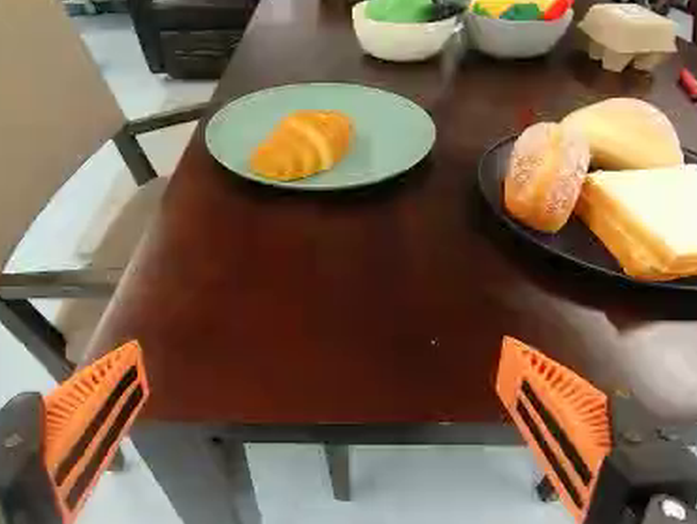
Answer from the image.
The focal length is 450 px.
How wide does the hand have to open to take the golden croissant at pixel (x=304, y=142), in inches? I'd estimate 2.9 inches.
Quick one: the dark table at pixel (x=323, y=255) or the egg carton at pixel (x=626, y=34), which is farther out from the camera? The egg carton is farther.
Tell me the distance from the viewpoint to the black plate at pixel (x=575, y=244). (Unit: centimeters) The camera is 37.5 centimeters from the black plate at pixel (x=575, y=244).
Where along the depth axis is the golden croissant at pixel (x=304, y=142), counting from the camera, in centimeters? 44.6 centimeters from the camera.
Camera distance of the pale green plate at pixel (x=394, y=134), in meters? Looks like 0.512 meters.
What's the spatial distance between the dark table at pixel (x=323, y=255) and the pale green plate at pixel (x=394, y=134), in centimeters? roughly 21.1 centimeters
